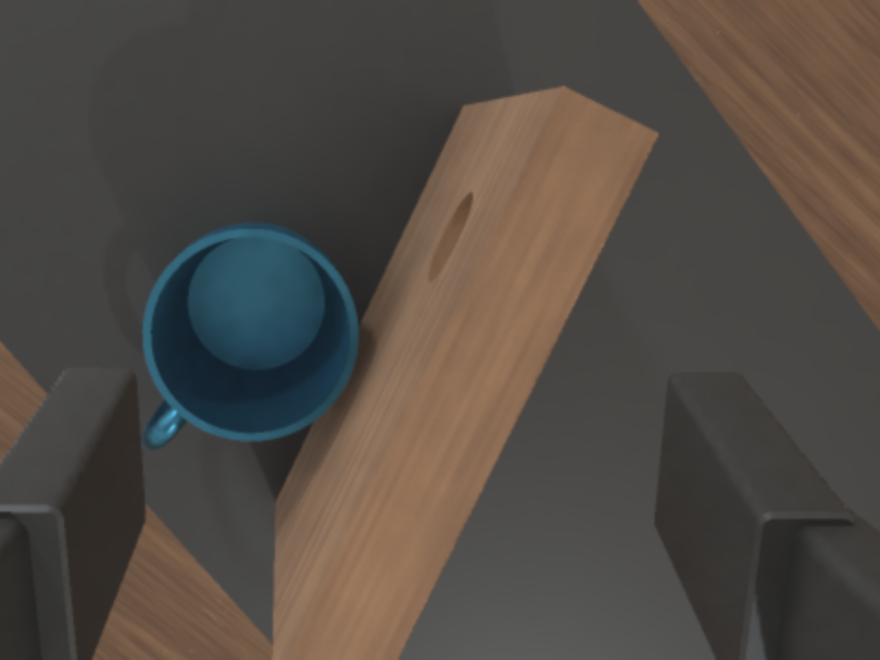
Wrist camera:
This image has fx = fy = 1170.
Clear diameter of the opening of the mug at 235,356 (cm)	8.1 cm
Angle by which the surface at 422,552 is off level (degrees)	0 degrees
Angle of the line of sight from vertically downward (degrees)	12 degrees
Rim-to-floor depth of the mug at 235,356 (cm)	9.9 cm
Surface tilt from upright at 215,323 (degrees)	90 degrees
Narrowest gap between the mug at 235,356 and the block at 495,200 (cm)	0.7 cm
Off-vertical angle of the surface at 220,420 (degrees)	2 degrees
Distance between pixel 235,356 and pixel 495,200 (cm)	22.2 cm
